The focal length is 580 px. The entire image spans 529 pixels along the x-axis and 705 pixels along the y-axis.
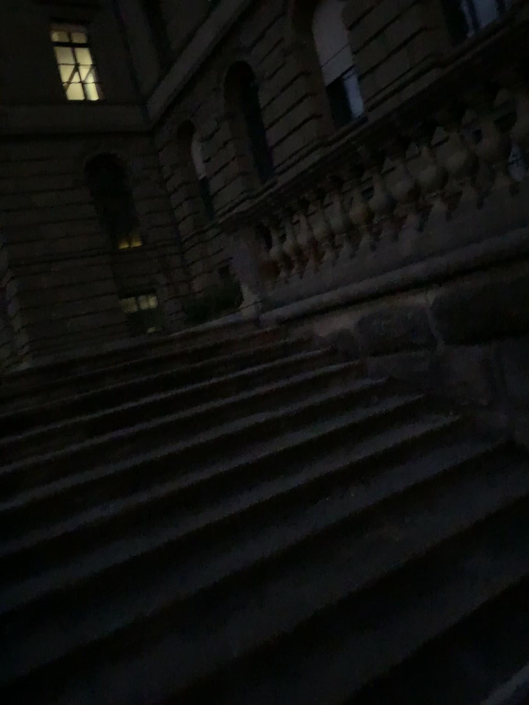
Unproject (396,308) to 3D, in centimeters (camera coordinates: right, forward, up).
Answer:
(99, 432, 27)

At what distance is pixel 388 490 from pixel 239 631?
128 centimetres

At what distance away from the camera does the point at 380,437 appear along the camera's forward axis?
3746 mm

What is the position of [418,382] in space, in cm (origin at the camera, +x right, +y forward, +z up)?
(112, 421, -27)

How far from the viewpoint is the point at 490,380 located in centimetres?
375

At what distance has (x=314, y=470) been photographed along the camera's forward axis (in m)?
3.39

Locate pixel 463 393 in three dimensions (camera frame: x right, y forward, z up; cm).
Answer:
(134, 392, -33)

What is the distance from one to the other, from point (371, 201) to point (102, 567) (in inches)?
131

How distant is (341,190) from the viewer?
4.97 meters

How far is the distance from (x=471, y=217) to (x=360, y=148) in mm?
1135

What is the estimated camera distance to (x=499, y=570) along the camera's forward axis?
2625mm

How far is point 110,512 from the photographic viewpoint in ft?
10.2

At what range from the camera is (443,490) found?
3.31m

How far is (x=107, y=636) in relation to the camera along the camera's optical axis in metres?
2.34

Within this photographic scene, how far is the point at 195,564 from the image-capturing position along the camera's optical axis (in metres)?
2.75
